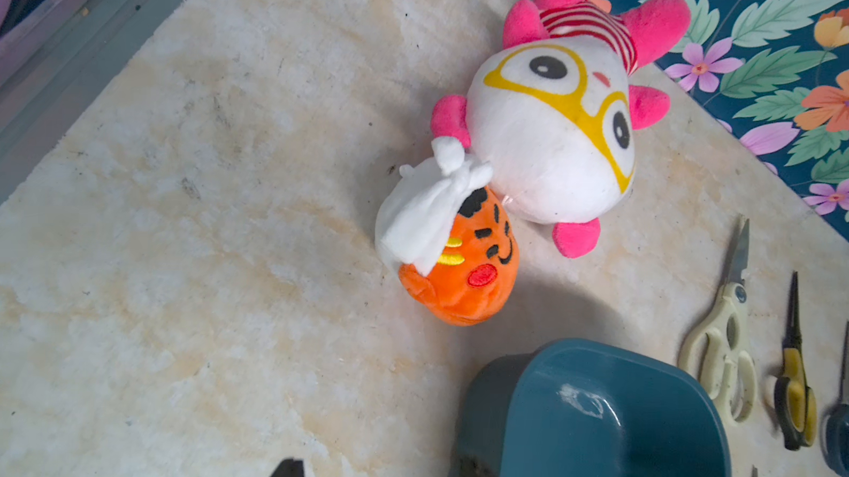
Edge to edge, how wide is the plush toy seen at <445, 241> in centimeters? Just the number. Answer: 9.4
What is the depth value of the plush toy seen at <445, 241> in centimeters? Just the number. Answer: 18.8
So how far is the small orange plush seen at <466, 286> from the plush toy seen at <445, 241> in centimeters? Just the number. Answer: 2.6
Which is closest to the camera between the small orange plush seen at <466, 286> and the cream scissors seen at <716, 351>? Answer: small orange plush
